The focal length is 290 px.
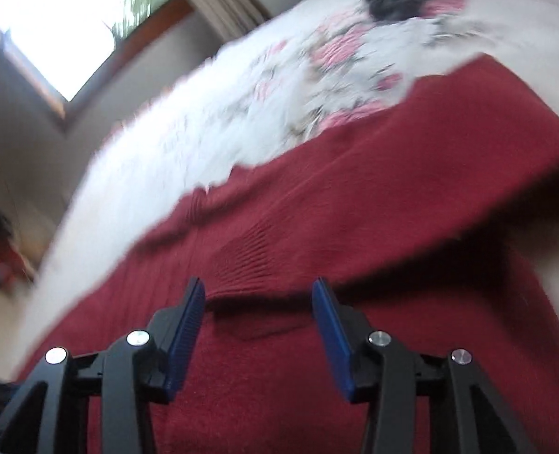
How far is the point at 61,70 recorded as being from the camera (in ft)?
4.685

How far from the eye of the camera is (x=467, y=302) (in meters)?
0.112

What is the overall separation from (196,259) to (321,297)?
190mm

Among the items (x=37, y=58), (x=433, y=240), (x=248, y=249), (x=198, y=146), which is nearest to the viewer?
(x=433, y=240)

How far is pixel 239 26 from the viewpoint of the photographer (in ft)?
4.263

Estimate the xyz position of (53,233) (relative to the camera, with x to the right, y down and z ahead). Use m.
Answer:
(-2.145, 0.082, 2.108)

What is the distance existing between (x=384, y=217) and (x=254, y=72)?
1.990ft

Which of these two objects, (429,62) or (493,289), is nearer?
(493,289)

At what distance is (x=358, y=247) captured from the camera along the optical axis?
164 mm

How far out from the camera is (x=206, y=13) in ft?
4.003

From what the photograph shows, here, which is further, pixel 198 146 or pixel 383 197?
pixel 198 146

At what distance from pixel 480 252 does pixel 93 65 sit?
2296 millimetres

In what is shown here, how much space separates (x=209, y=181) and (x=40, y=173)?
2432mm

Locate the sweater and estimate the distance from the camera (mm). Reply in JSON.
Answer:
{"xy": [351, 213], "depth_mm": 182}

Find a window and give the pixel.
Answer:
[71, 3]

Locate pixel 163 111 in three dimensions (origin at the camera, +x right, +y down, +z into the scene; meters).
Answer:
(-0.443, -0.449, 0.980)

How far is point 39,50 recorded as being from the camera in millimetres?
1264

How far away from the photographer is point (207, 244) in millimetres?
278

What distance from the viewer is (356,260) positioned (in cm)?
15.9
